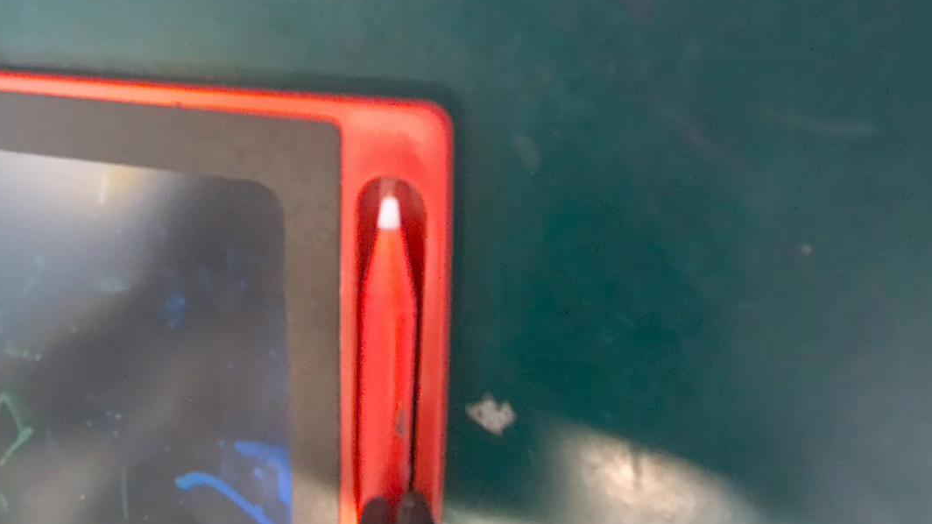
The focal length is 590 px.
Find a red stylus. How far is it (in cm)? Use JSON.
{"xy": [390, 287], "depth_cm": 8.2}
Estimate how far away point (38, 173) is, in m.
0.097
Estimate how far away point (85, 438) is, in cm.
11.1
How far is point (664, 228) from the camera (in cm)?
7.9
